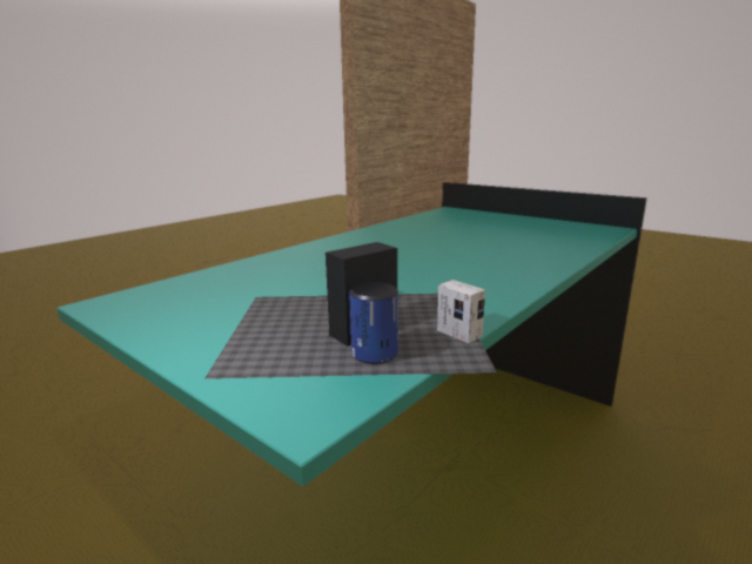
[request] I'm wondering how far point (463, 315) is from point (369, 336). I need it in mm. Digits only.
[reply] 172
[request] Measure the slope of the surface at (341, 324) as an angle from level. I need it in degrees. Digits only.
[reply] 90
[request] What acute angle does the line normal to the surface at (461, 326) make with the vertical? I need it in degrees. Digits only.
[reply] 90
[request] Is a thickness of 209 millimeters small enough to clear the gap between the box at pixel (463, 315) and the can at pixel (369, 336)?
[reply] Nope.
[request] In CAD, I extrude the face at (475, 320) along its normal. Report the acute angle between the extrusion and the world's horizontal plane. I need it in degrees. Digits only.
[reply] 0
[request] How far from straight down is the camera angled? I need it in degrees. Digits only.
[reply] 71
